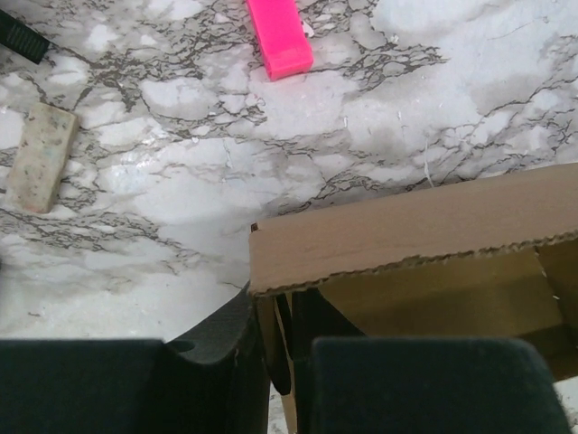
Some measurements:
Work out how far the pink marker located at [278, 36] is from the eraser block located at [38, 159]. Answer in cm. 13.9 centimetres
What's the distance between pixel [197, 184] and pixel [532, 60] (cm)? 23.7 centimetres
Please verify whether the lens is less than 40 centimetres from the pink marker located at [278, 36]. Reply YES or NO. YES
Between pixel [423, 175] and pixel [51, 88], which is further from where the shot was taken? pixel [423, 175]
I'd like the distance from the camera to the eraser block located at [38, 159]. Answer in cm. 19.8 centimetres
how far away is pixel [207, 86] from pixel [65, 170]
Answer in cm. 8.8 centimetres
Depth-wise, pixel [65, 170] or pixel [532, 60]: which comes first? pixel [65, 170]
